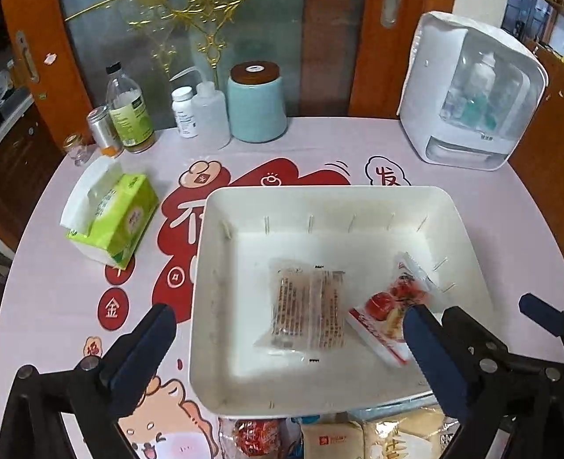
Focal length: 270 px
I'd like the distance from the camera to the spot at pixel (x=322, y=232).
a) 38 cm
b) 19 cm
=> a
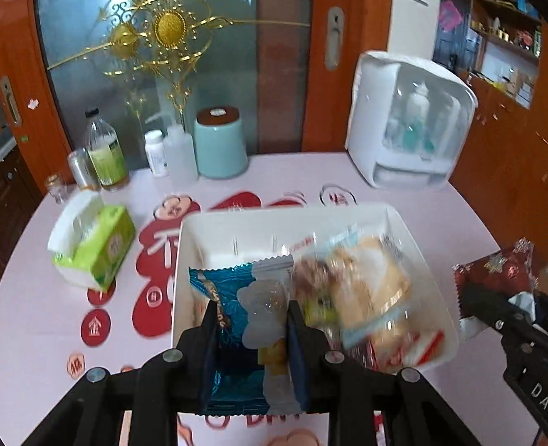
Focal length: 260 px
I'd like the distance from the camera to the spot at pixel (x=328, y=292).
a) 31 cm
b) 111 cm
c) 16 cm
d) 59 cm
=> a
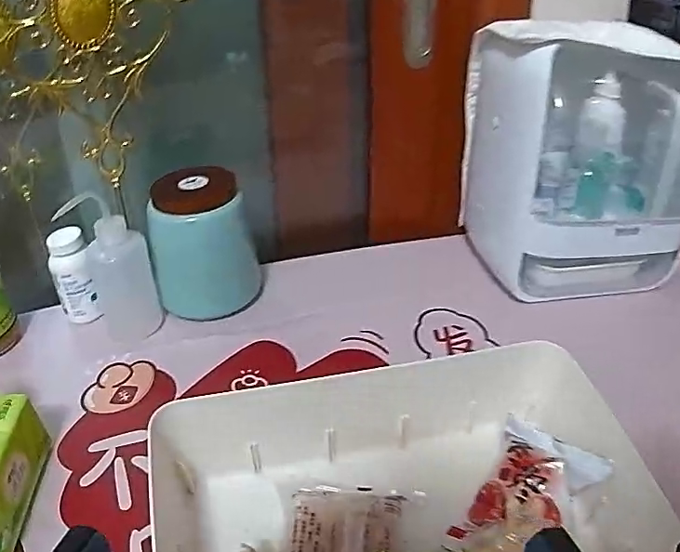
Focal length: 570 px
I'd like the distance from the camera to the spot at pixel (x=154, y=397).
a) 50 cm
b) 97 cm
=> a
